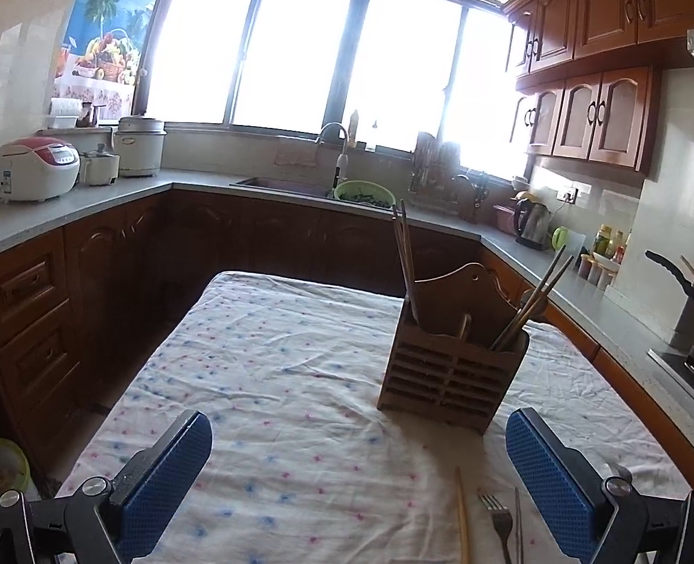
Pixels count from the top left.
Prompt: what is distance of pixel column 544, row 43 to the camera
Say it as you would aloud.
Response: one hundred twenty-eight centimetres

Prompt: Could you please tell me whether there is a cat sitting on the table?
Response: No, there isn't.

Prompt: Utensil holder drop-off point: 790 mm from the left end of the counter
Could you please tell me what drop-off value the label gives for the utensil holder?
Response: The label gives 790 mm from the left end of the counter.

Prompt: Relative to the camera, is pixel column 473, row 271 nearer than pixel column 268, row 164?
Response: yep

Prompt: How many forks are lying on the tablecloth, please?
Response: There is one fork lying on the tablecloth.

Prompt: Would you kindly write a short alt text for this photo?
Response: A robot gripper reaches over a cloth-covered table in a kitchen with wooden cabinets and bright windows.

Prompt: From the camera's point of view, is the slatted holder at column 451, row 375 or pixel column 618, row 242 farther away?
Response: pixel column 618, row 242

